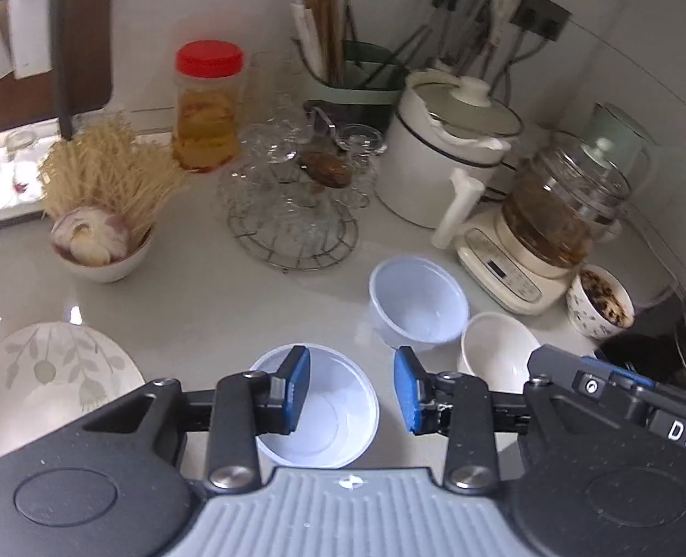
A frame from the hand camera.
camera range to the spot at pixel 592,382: 14.7 cm
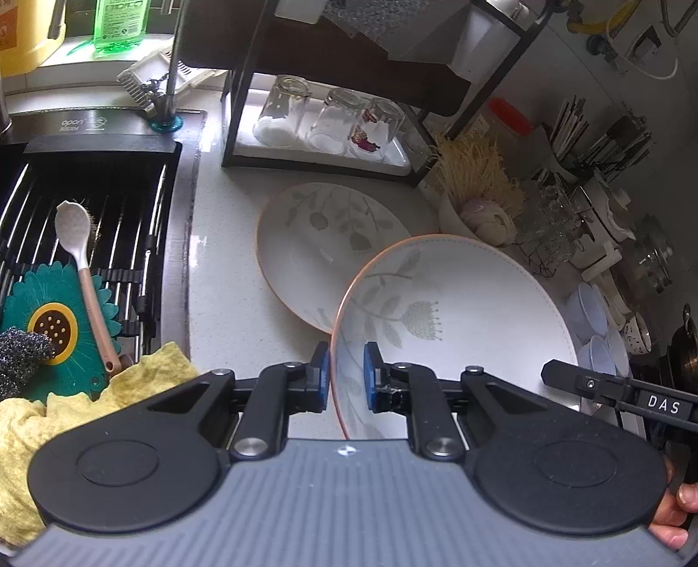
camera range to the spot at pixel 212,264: 28.7 cm
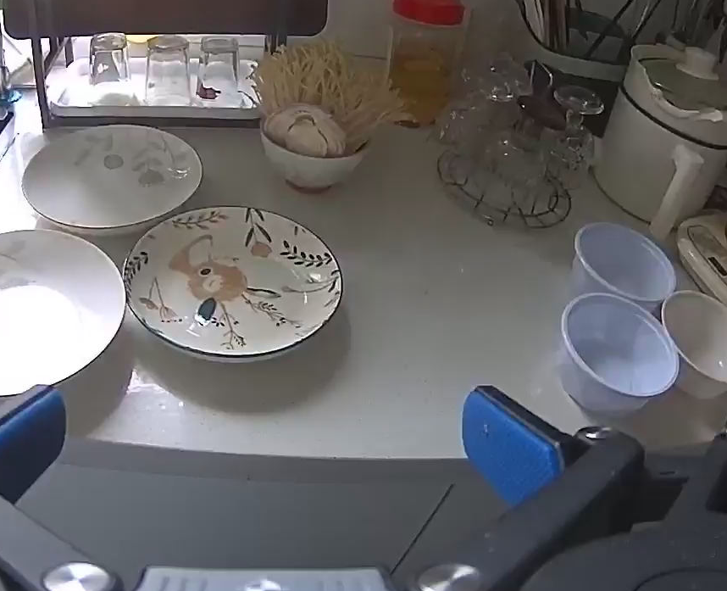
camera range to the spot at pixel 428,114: 81.8 cm
